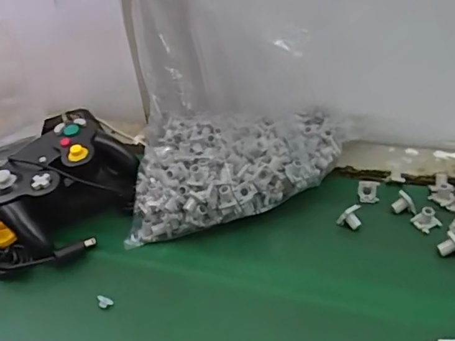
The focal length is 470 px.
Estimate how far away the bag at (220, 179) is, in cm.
48.8
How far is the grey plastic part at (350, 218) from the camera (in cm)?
44.3
